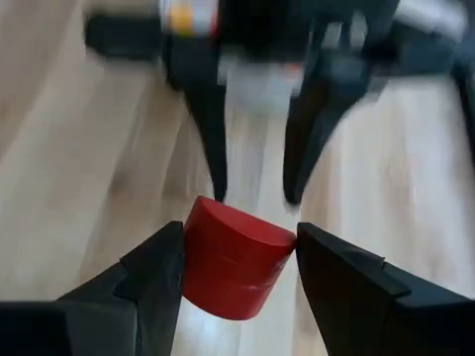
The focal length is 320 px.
The short red rounded block lies roughly 14mm from the fingertips.
